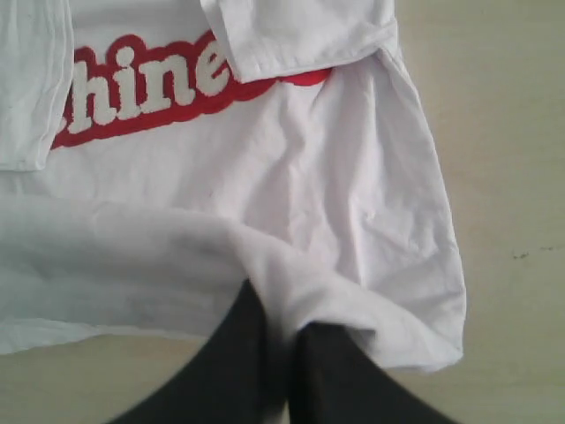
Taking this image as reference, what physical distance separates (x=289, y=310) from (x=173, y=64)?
293 millimetres

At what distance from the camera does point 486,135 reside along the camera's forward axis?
10.63 inches

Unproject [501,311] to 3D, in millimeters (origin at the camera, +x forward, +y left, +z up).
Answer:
(254, -128, -68)

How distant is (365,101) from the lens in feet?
0.93

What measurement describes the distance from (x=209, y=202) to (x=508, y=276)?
0.20m

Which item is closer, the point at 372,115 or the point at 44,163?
the point at 372,115

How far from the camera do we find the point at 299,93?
28.8 centimetres

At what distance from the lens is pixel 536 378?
243mm

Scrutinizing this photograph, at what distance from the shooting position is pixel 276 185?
303mm

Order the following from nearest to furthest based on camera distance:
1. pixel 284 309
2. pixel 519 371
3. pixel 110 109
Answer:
1. pixel 284 309
2. pixel 519 371
3. pixel 110 109

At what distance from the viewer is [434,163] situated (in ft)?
0.91

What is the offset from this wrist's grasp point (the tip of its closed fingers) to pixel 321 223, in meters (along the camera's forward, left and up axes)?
(0.172, -0.028, 0.012)

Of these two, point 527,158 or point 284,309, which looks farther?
point 527,158

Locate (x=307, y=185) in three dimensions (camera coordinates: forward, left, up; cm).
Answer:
(29.3, -1.8, 0.6)

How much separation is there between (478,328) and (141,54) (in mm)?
314

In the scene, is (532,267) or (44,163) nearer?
(532,267)

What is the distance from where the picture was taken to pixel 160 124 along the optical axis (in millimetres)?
343

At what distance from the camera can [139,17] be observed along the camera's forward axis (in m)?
0.36

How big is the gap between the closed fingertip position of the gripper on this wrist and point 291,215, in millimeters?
180

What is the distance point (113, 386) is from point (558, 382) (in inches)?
11.23

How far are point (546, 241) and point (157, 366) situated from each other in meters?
0.26

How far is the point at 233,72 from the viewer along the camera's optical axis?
29.3 centimetres

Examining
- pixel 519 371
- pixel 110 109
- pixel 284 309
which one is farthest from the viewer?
pixel 110 109

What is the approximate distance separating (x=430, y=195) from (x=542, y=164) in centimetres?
6.5

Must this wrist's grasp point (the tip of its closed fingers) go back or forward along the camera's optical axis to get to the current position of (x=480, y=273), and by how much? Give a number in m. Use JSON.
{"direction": "forward", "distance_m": 0.140}

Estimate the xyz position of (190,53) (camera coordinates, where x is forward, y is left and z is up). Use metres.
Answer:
(0.342, 0.071, 0.110)

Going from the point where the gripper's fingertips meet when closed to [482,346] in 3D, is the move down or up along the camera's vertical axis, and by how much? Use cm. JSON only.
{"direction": "down", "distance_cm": 5.7}
